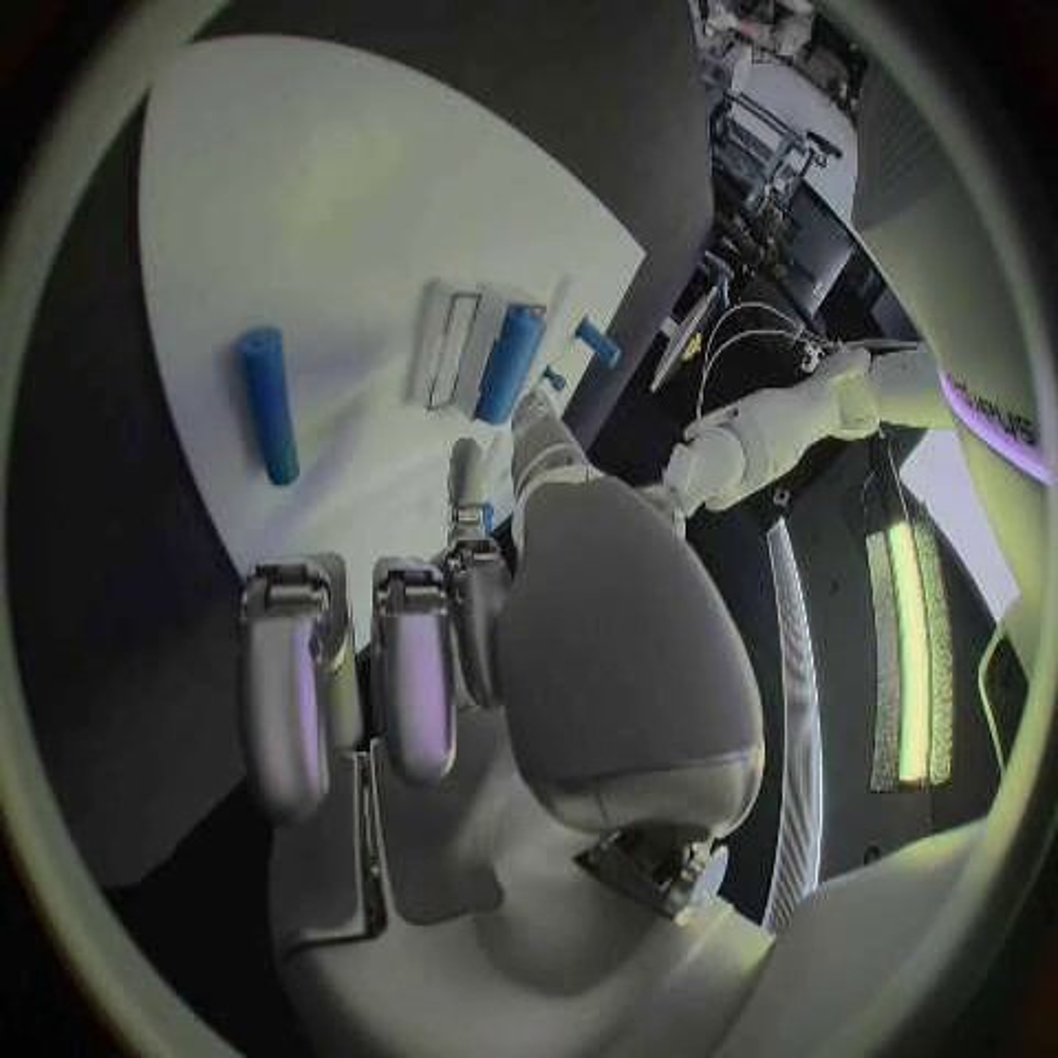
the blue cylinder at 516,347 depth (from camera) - 153 mm
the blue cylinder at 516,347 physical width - 24 mm
